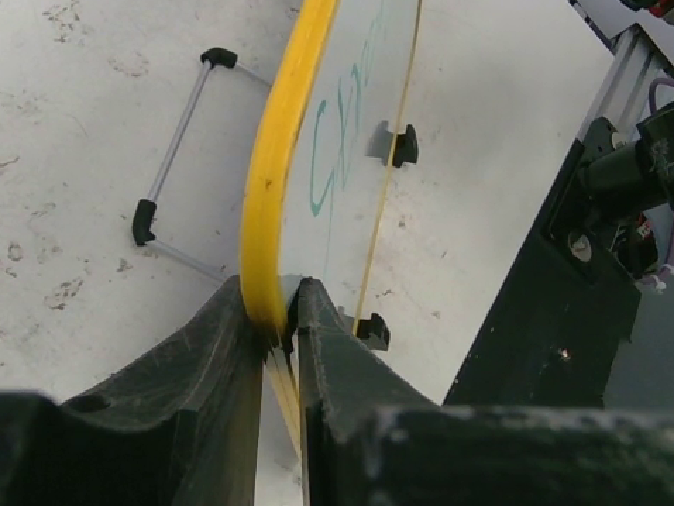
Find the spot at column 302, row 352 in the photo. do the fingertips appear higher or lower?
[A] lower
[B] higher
[B] higher
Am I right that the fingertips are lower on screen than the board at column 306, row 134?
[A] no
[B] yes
[B] yes
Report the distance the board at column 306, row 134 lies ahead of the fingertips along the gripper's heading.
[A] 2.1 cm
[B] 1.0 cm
[B] 1.0 cm
